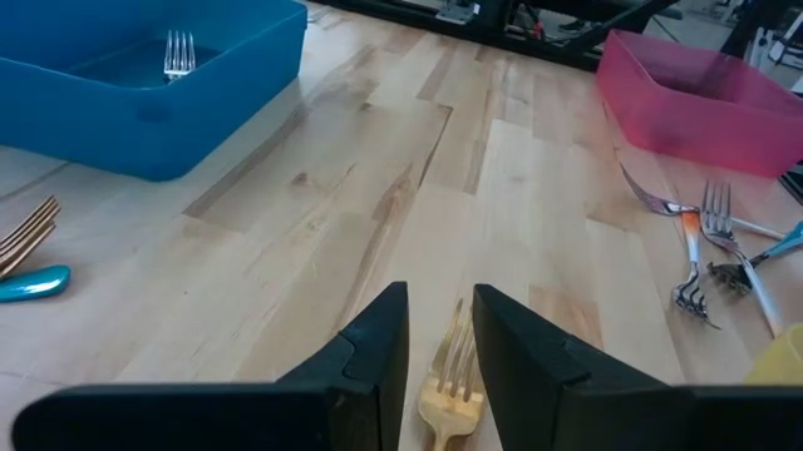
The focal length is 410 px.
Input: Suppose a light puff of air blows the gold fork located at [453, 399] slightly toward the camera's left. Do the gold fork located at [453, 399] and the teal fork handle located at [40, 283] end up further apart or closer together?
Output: Closer together
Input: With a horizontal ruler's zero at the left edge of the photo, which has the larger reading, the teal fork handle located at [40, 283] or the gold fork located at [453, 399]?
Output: The gold fork
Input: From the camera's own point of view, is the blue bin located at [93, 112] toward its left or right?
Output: Left
